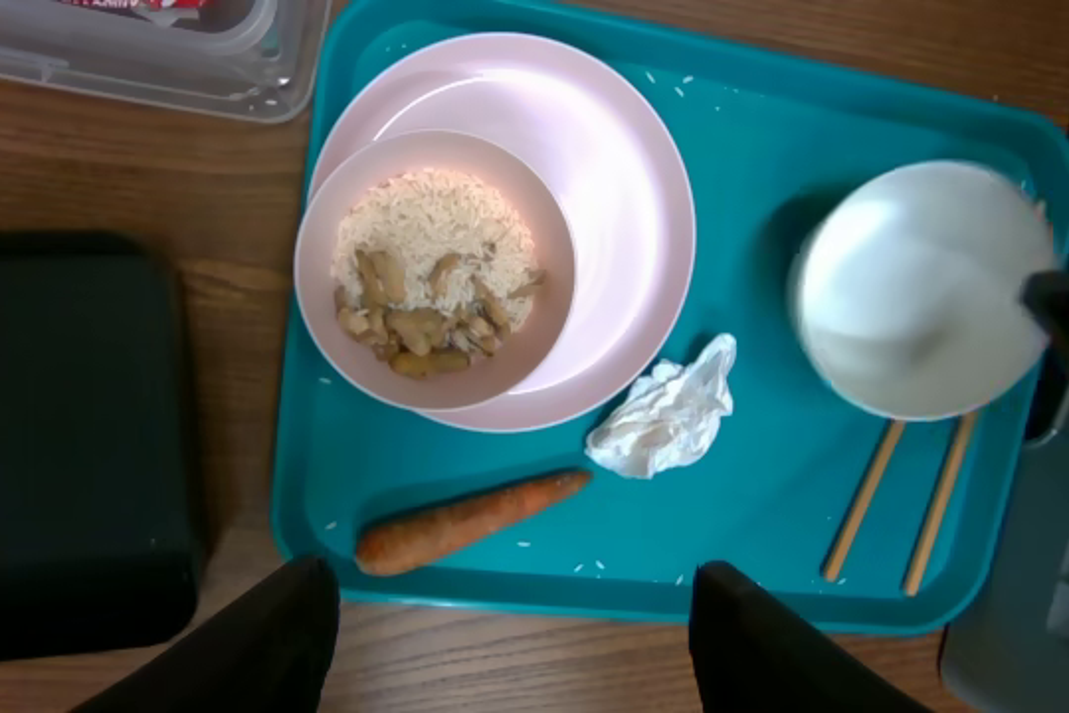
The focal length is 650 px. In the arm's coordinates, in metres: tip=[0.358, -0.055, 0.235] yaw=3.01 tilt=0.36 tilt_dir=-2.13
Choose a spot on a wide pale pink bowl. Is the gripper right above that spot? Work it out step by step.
Wide pale pink bowl: pixel (424, 149)
Where the gripper would land: (443, 371)
Offset right in the image ≈ -0.008 m
Offset up in the image ≈ 0.100 m
Image right, in the arm's axes = (cos(yaw), sin(yaw)) = (cos(3.01), sin(3.01)) = (-0.991, 0.131)
Image up, in the arm's axes = (-sin(yaw), cos(yaw)) = (-0.131, -0.991)
Move = offset right · image right + offset up · image up = -0.008 · (-0.991, 0.131) + 0.100 · (-0.131, -0.991) = (-0.005, -0.100) m
New position = tip + move = (0.358, -0.055) + (-0.005, -0.100) = (0.353, -0.155) m
Length of the move = √((-0.005)² + (-0.100)²) = 0.100 m
Lined up (within 0.02 m)? 0.100 ≥ 0.02, so no
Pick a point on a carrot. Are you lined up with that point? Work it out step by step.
Carrot: pixel (416, 537)
Where the gripper would land: (443, 371)
Offset right in the image ≈ -0.013 m
Offset up in the image ≈ -0.084 m
Image right, in the arm's axes = (cos(yaw), sin(yaw)) = (cos(3.01), sin(3.01)) = (-0.991, 0.131)
Image up, in the arm's axes = (-sin(yaw), cos(yaw)) = (-0.131, -0.991)
Move = offset right · image right + offset up · image up = -0.013 · (-0.991, 0.131) + (-0.084) · (-0.131, -0.991) = (0.024, 0.082) m
New position = tip + move = (0.358, -0.055) + (0.024, 0.082) = (0.382, 0.027) m
Length of the move = √(0.024² + 0.082²) = 0.085 m
Lined up (within 0.02 m)? 0.085 ≥ 0.02, so no
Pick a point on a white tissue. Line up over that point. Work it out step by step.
White tissue: pixel (658, 432)
Where the gripper would land: (443, 371)
Offset right in the image ≈ 0.109 m
Offset up in the image ≈ -0.033 m
Image right, in the arm's axes = (cos(yaw), sin(yaw)) = (cos(3.01), sin(3.01)) = (-0.991, 0.131)
Image up, in the arm's axes = (-sin(yaw), cos(yaw)) = (-0.131, -0.991)
Move = offset right · image right + offset up · image up = 0.109 · (-0.991, 0.131) + (-0.033) · (-0.131, -0.991) = (-0.104, 0.047) m
New position = tip + move = (0.358, -0.055) + (-0.104, 0.047) = (0.254, -0.008) m
Length of the move = √((-0.104)² + 0.047²) = 0.114 m
Lined up already (within 0.02 m)? 0.114 ≥ 0.02, so no
